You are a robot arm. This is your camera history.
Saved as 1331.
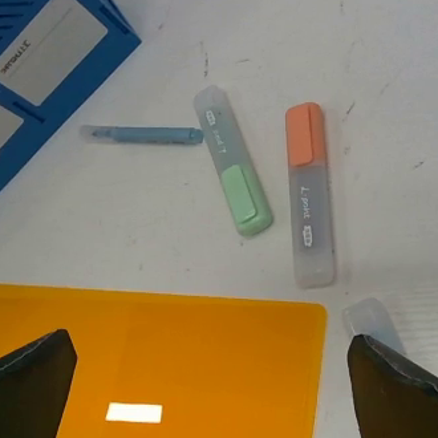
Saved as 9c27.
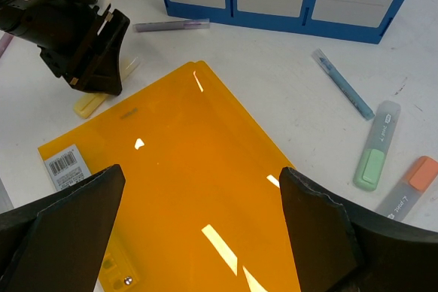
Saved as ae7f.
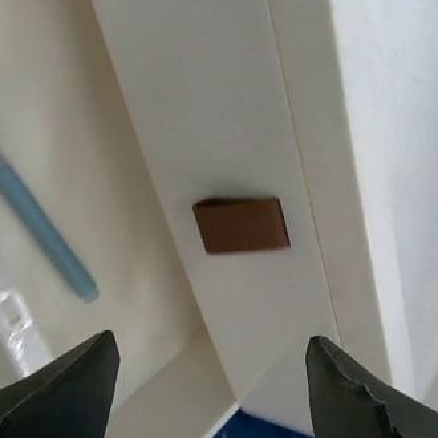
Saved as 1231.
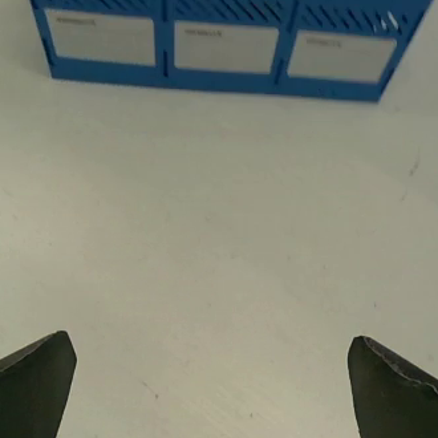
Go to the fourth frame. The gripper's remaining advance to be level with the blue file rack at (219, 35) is 36 centimetres.
